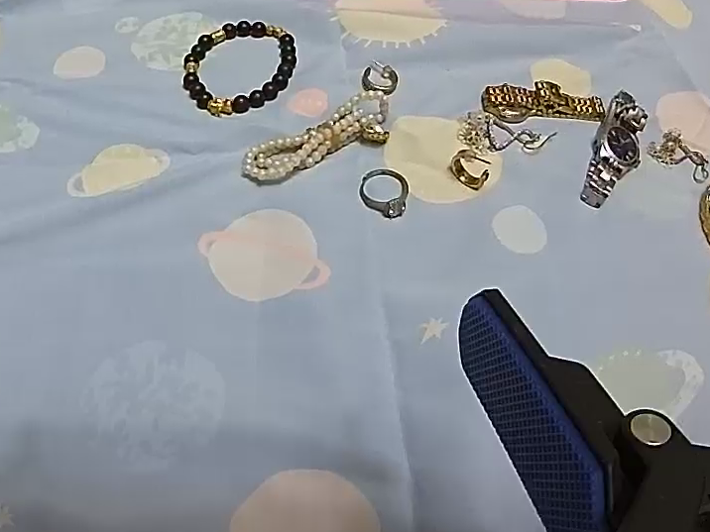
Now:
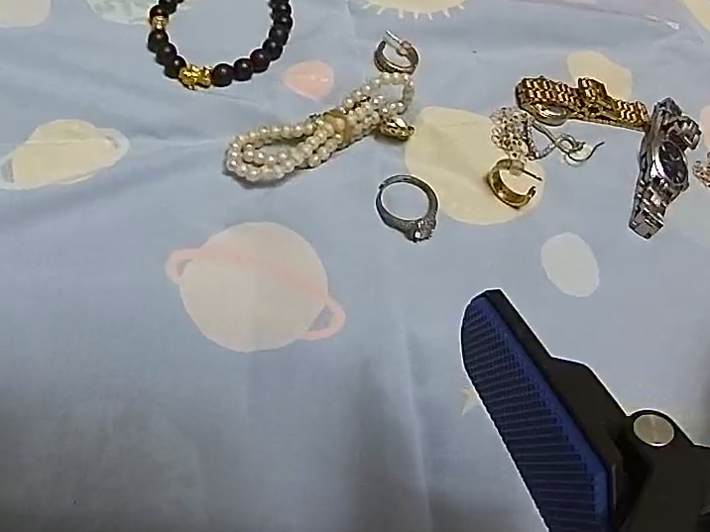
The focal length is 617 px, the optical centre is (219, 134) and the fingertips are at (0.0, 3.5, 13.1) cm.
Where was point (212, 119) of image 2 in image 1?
[233, 138]
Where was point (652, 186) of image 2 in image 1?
[602, 165]
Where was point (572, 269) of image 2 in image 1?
[520, 233]
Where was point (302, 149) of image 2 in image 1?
[300, 154]
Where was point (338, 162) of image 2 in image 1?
[329, 163]
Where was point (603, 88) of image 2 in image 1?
[558, 88]
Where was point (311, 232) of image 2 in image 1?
[307, 214]
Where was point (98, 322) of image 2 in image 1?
[147, 286]
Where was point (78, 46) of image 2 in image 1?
[129, 90]
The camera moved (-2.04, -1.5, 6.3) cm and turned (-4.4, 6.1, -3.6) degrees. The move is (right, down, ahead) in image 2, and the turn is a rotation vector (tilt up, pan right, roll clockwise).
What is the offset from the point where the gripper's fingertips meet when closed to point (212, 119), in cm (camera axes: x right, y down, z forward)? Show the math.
Same point in image 1: (233, 138)
Lens distortion: small
Without the rotation = (233, 138) rotated by (4.4, -6.1, 3.6) degrees = (168, 89)
Parallax in x = 168 - 212 = -44 px
Pixels from centre = 168 - 219 = -51 px
Depth = (focal length · move right - pixels from centre · move ahead) / parallax = (617 · (-2.04) - (-51) · 6.3) / (-44) = (-1258.68 - (-321.3)) / (-44) = -937.38 / (-44) = 21.3 cm
Right of the camera = (x - centre x) · depth / focal length = (212 - 219) · 21.3 / 617 = -0.2 cm
Down from the camera = (y - centre y) · depth / focal length = (119 - 134) · 21.3 / 617 = -0.5 cm
From the fingertips = (right, down, depth) - fingertips = (-0.2, -0.5, 21.3) - (0.0, 3.5, 13.1) = (-0.2, -4.0, 8.2) cm
Between the fingers? no
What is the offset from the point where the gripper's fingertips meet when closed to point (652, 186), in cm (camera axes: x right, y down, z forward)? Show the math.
Same point in image 1: (602, 165)
Lens distortion: too large to triangulate
Estimated depth ≈ 19.4 cm
Right of the camera ≈ 16.7 cm
Down from the camera ≈ 2.0 cm
From the fingertips = (right, down, depth) - fingertips = (16.7, 2.0, 19.4) - (0.0, 3.5, 13.1) = (16.7, -1.5, 6.3) cm
Between the fingers? no
